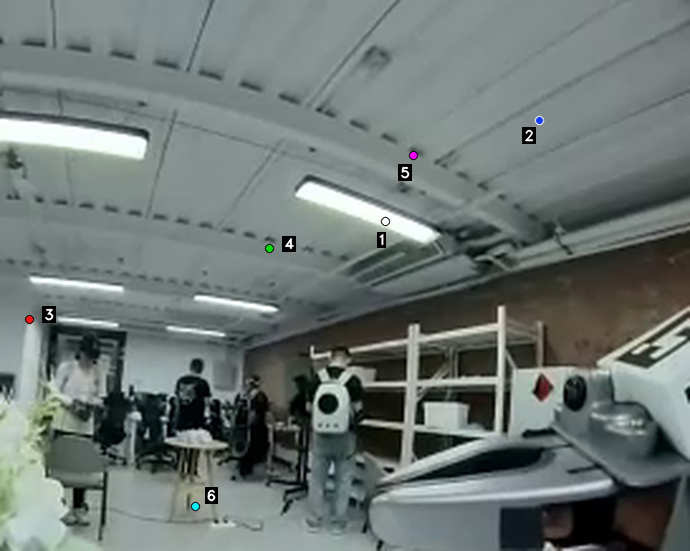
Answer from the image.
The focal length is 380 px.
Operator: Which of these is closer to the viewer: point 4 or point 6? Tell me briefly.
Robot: It's point 6.
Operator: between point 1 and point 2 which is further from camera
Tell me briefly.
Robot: Point 1 is further away.
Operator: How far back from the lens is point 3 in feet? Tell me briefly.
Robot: I'd say 13.6 feet.
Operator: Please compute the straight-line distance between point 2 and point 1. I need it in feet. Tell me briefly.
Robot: Around 4.2 feet, point to point.
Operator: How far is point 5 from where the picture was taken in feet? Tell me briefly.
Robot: Approximately 9.6 feet.
